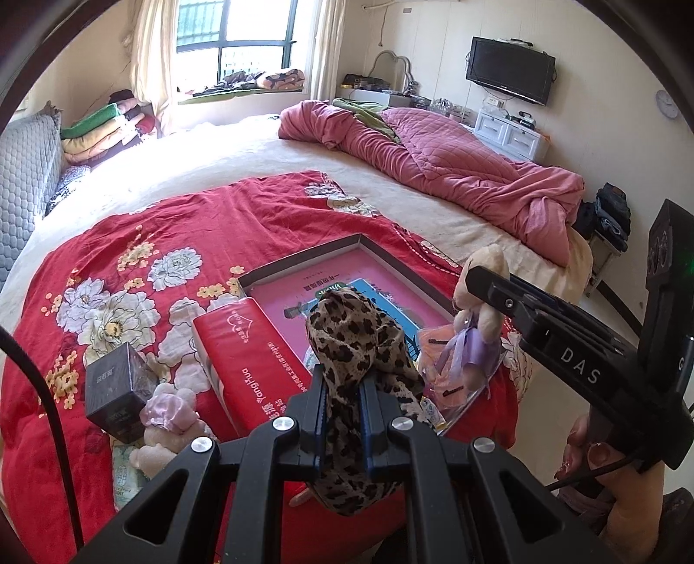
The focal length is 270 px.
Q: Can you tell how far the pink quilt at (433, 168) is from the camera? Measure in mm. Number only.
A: 666
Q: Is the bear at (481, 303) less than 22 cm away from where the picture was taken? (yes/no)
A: yes
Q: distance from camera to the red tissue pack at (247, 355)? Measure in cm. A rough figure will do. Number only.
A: 20
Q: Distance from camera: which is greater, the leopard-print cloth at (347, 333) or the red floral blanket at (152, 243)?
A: red floral blanket
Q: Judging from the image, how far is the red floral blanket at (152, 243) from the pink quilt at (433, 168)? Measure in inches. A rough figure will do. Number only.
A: 29
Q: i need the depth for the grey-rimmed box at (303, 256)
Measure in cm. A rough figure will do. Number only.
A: 39
